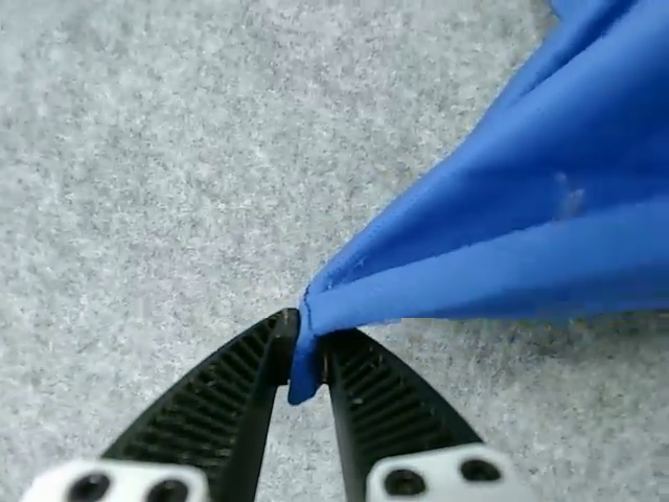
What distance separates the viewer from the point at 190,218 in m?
0.197

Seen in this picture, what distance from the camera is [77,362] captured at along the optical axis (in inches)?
8.62

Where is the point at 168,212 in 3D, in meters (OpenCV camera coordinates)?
(-0.064, -0.013, 0.200)

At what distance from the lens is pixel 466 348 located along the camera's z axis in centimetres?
17.4

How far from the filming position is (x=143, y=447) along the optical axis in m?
0.081

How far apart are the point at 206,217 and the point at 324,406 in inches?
3.54

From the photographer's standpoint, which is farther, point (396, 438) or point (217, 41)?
point (217, 41)

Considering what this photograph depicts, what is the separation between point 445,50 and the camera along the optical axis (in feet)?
0.549

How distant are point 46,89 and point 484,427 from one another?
22.8 centimetres

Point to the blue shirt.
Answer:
[501,229]

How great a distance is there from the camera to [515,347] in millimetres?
170

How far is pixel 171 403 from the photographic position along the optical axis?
3.66 inches

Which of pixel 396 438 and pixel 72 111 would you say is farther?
pixel 72 111

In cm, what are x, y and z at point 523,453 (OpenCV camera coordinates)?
(7.2, 7.5, 17.2)

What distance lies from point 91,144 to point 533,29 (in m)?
0.179

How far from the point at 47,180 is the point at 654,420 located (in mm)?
257

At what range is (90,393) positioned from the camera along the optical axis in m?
0.219

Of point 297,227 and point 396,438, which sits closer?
point 396,438
